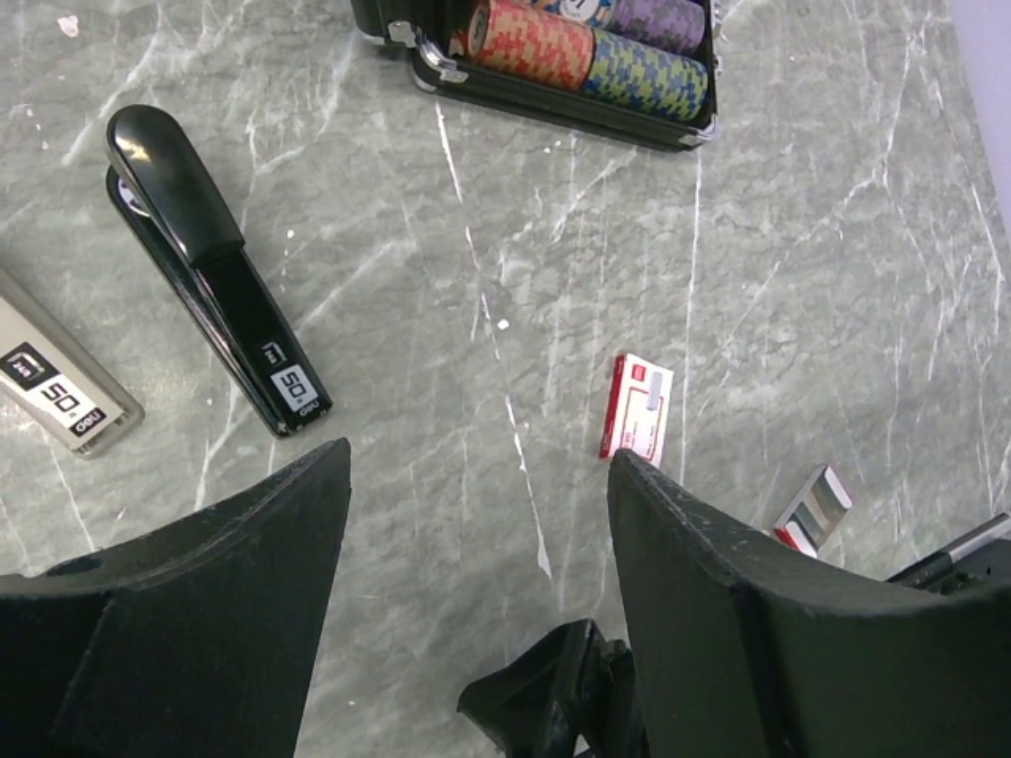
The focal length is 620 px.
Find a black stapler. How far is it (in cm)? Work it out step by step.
Location: (160, 185)
Edge pixels: (116, 114), (303, 425)
Apparent size = sqrt((303 - 116)**2 + (425 - 114)**2) = 363 px
True size ~ 14.3 cm
Depth = focal length * true size / apparent size = 620 * 14.3 / 363 = 24.4 cm
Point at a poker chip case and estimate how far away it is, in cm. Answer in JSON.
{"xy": [422, 27], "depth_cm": 32.3}
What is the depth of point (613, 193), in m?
0.41
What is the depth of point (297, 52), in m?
0.33
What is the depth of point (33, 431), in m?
0.27
